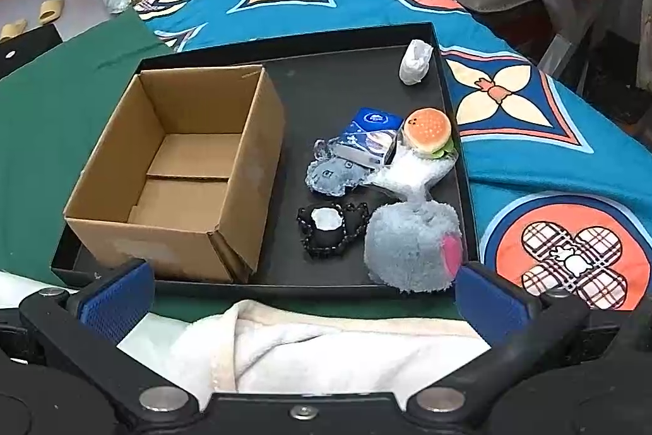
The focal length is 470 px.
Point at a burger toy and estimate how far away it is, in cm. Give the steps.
Pixel: (426, 131)
Edge pixels: (406, 119), (450, 142)
Span in the image = sqrt((450 - 406)^2 + (142 - 119)^2) = 50 px
Physical span ≈ 5.2 cm
Depth = focal length * physical span / span in the image = 470 * 5.2 / 50 = 48.9 cm
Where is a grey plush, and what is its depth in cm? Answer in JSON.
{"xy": [413, 248], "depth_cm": 33.2}
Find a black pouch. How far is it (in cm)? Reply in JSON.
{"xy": [330, 226], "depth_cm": 42.2}
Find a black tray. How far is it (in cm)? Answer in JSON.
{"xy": [329, 75], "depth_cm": 58.4}
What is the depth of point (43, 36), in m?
1.369
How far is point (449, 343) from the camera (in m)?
0.314
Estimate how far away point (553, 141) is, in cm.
45.8
